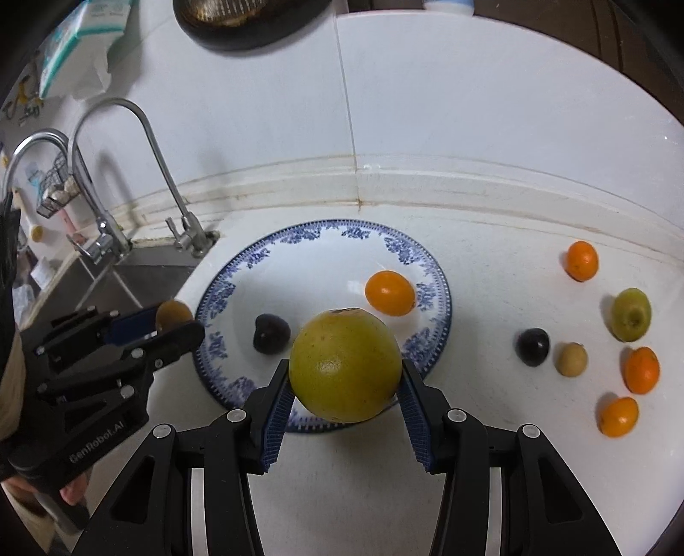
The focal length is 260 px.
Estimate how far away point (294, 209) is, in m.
0.345
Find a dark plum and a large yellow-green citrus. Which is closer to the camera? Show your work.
Dark plum: at (270, 334), depth ~ 17.8 cm
Large yellow-green citrus: at (345, 371), depth ~ 8.7 cm
Compare the depths: 8.7 < 17.8
Closer: large yellow-green citrus
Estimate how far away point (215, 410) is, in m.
0.164
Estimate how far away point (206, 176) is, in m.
0.352
